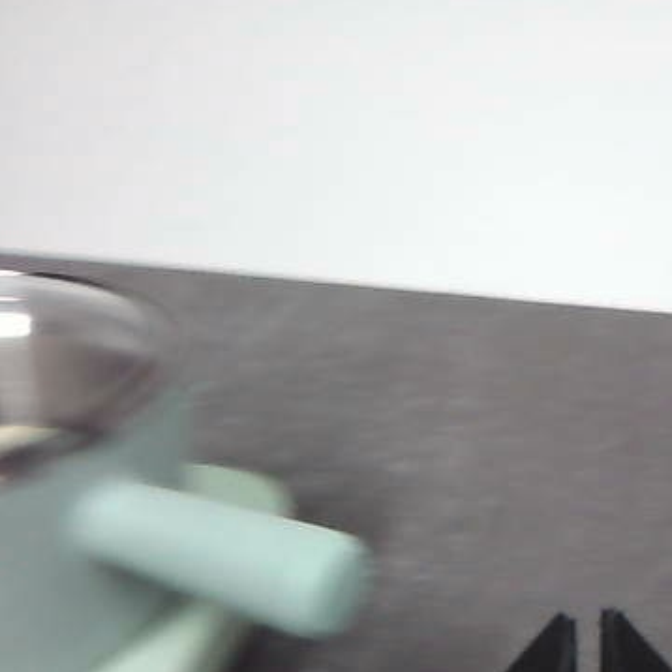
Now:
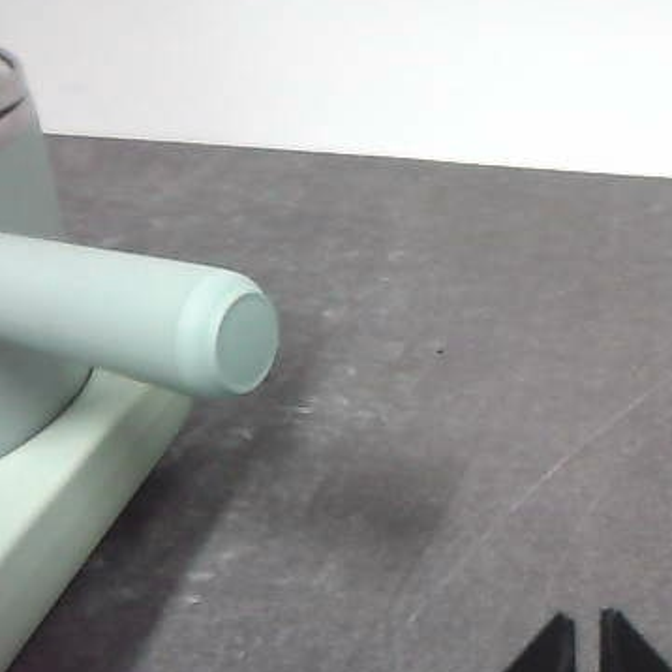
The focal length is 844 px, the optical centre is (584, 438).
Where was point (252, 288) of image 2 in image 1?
[347, 545]
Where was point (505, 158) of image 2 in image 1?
[561, 296]
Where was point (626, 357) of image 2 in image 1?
[661, 518]
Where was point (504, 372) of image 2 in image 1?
[549, 532]
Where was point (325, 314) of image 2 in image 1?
[395, 468]
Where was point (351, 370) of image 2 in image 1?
[415, 530]
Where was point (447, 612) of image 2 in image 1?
out of view
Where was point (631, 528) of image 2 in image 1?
out of view
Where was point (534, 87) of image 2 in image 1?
[589, 236]
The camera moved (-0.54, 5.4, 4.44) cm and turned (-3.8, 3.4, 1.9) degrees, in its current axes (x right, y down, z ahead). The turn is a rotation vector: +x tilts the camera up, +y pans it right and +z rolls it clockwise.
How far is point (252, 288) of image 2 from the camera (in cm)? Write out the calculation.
In image 1: (347, 545)
Lens distortion: small
Corrected for the turn = (347, 545) rotated by (3.8, -3.4, -1.9) degrees = (297, 499)
Disparity in y = 499 - 288 = 211 px
Pixels from centre = 499 - 438 = 61 px
Depth = (focal length * move down - pixels from centre * move ahead) / disparity = (844 * 5.4 - 61 * 4.44) / 211 = (4557.6 - 270.84) / 211 = 4286.76 / 211 = 20.3 cm
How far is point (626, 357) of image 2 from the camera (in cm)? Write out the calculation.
In image 1: (661, 518)
Lens distortion: small
Corrected for the turn = (661, 518) rotated by (3.8, -3.4, -1.9) degrees = (612, 460)
Disparity in y = 460 - 357 = 103 px
Pixels from centre = 460 - 438 = 22 px
Depth = (focal length * move down - pixels from centre * move ahead) / disparity = (844 * 5.4 - 22 * 4.44) / 103 = (4557.6 - 97.68) / 103 = 4459.92 / 103 = 43.3 cm
